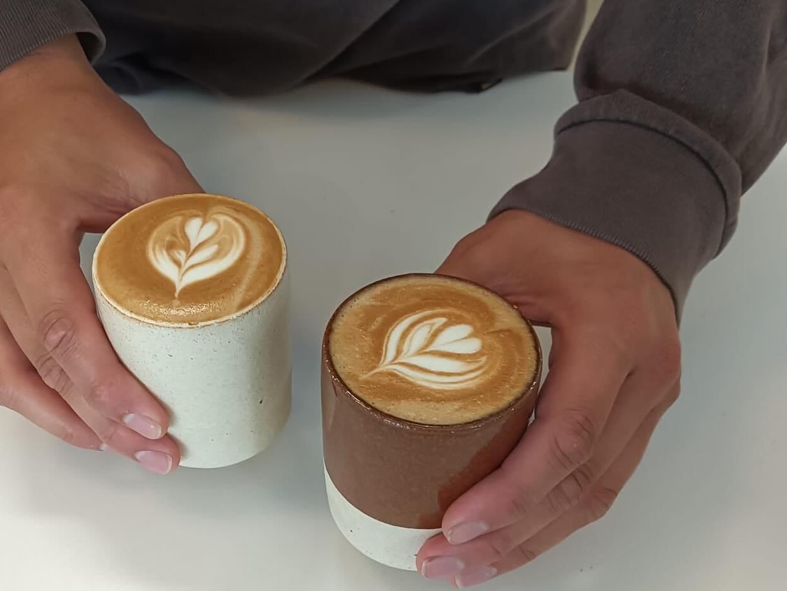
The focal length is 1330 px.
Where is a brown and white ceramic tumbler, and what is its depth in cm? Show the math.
Pixel: (418, 405)
Edges: (366, 552), (464, 282)
Apparent size = √((464 - 366)² + (552 - 282)²) = 287 px
Actual size ≈ 10.5 cm
Depth = focal length × actual size / apparent size = 1330 × 10.5 / 287 = 48.7 cm
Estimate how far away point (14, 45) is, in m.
0.604
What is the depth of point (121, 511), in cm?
57.2
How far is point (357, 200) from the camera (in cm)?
70.2
